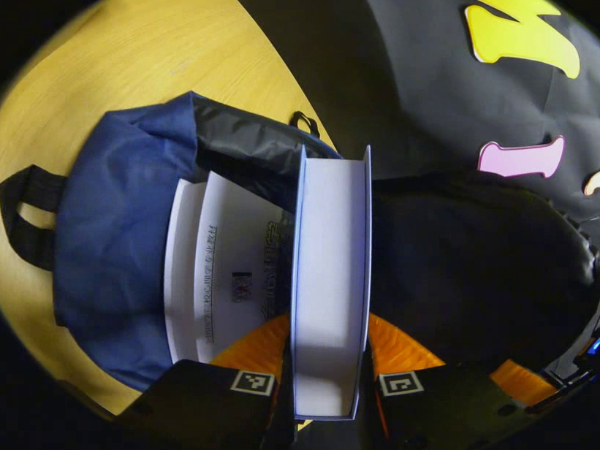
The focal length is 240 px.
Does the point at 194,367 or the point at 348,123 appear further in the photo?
the point at 348,123

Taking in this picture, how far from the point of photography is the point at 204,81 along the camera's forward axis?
17.7 centimetres

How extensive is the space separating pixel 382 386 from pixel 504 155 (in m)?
0.585

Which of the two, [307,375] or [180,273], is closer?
[307,375]

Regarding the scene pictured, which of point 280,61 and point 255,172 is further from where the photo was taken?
point 280,61

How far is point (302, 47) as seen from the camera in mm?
276

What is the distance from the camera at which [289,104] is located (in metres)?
0.337

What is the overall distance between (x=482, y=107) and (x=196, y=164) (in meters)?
0.472

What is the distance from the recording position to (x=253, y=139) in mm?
175

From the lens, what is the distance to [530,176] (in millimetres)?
377

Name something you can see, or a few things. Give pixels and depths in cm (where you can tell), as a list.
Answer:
- black carry strap (26, 215)
- thick white-paged book (331, 266): 11.2 cm
- blue schoolbag (114, 229)

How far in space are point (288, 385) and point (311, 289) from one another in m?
0.055

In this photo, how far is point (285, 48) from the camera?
284mm

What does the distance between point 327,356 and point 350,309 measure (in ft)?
0.107

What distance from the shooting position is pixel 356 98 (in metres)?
0.361

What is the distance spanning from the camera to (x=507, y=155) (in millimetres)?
358

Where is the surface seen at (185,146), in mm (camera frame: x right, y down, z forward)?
(-82, -61, 142)

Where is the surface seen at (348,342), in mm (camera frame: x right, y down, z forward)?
(22, 68, 103)
